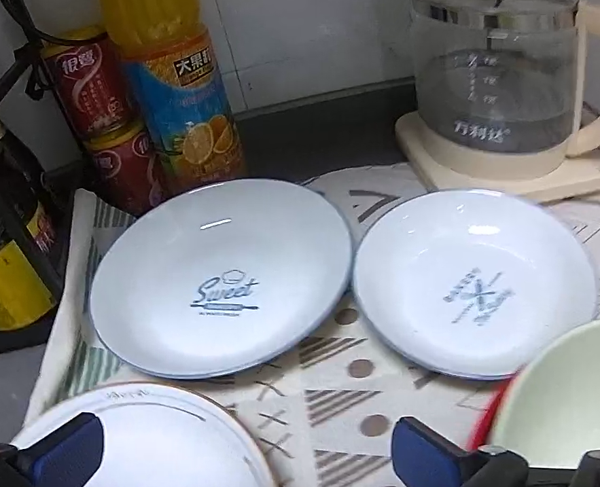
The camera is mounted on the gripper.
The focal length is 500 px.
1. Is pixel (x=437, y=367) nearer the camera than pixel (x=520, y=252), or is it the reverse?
pixel (x=437, y=367)
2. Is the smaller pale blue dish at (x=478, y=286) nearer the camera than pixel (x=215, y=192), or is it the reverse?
smaller pale blue dish at (x=478, y=286)
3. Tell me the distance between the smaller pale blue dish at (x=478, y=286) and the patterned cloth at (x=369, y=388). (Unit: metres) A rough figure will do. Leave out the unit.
0.11
